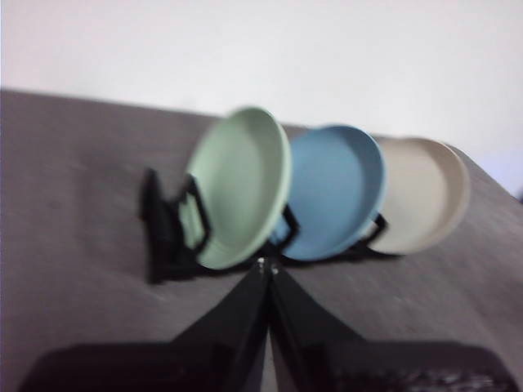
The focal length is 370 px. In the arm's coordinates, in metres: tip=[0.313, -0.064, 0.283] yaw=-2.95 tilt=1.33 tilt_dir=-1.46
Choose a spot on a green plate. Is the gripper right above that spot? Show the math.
Green plate: pixel (241, 187)
Going straight down, the gripper lands: below the picture
Error right in the picture ≈ 0.018 m
Error up in the picture ≈ 0.285 m
Picture right, in the arm's axes = (cos(yaw), sin(yaw)) = (cos(-2.95), sin(-2.95)) = (-0.982, -0.190)
Picture up, in the arm's axes = (-sin(yaw), cos(yaw)) = (0.190, -0.982)
Move = error right * picture right + error up * picture up = 0.018 * (-0.982, -0.190) + 0.285 * (0.190, -0.982) = (0.036, -0.283) m
Goal = tip + move = (0.313, -0.064) + (0.036, -0.283) = (0.349, -0.347) m
Length of the move = sqrt(0.036^2 + (-0.283)^2) = 0.285 m
Lined up (within 0.02 m)? 0.285 >= 0.02, so no
